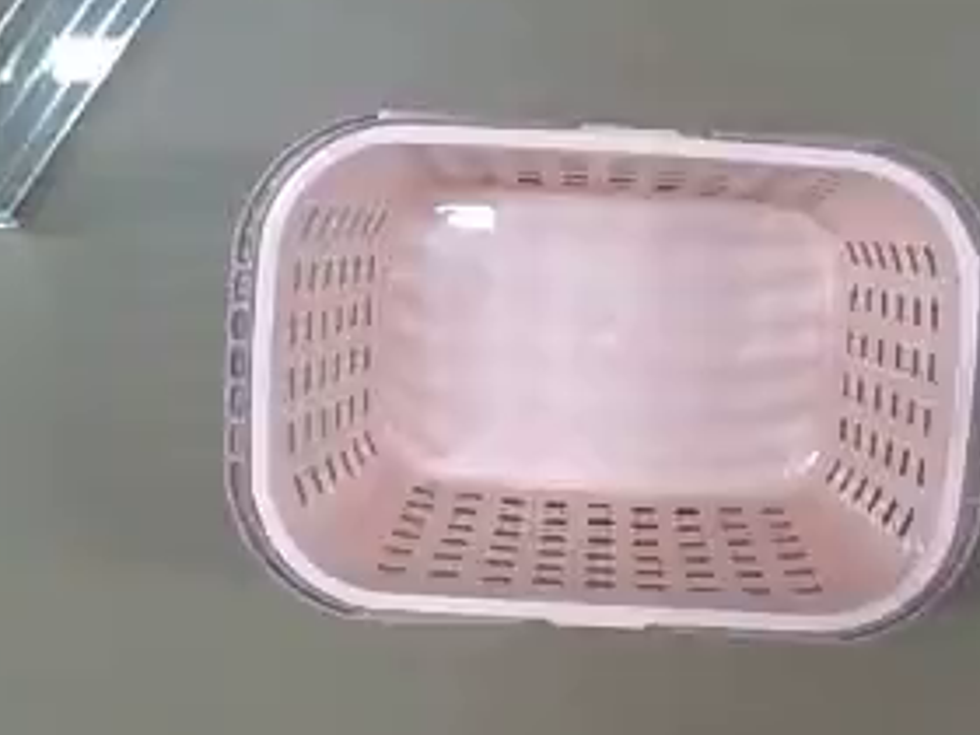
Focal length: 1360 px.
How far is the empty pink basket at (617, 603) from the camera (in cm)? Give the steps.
Physical size ~ 19.8 cm
Opposite edges: (600, 628), (624, 132)
Size in the image = sqrt((624 - 600)**2 + (628 - 132)**2) = 497 px
Distance = focal length * physical size / size in the image = 1360 * 19.8 / 497 = 54.2 cm
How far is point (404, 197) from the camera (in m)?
0.669
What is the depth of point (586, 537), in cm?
64.3
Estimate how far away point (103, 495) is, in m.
0.710
